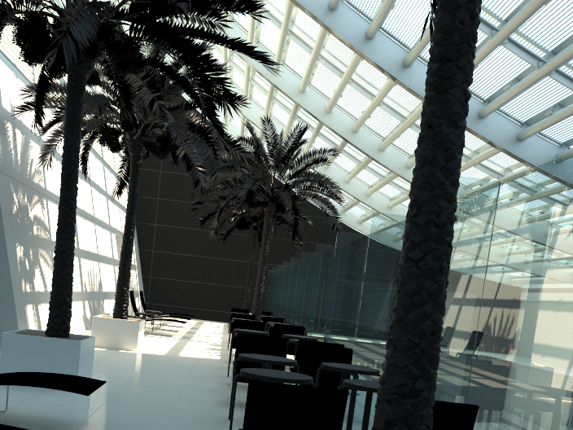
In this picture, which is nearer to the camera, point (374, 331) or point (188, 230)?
point (374, 331)

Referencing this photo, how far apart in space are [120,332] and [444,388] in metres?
9.86

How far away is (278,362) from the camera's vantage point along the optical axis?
25.5ft

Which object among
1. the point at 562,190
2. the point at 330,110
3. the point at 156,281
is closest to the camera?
the point at 562,190

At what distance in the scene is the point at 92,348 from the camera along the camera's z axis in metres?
9.50

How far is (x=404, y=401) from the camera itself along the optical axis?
3.72m

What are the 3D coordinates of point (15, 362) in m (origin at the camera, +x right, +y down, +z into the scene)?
(-3.41, 1.81, 8.60)

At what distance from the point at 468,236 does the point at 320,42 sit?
1243cm

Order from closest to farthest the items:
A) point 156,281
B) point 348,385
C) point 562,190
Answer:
point 562,190
point 348,385
point 156,281

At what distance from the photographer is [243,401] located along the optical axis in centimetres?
951

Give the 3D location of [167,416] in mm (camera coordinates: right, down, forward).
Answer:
(-1333, 2222, 7668)

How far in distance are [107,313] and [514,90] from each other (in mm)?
14177

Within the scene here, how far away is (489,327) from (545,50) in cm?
855

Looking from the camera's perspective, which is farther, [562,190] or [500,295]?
[500,295]

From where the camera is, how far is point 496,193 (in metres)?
6.34

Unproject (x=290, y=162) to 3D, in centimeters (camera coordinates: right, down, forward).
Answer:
(9, -157, 2318)

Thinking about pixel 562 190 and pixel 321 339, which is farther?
pixel 321 339

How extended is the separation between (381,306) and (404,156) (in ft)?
44.7

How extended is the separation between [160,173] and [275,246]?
6.37m

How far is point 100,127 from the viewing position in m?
15.9

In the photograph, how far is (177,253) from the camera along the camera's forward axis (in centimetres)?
3393

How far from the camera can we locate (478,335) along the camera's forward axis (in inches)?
242

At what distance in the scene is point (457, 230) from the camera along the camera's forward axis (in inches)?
247
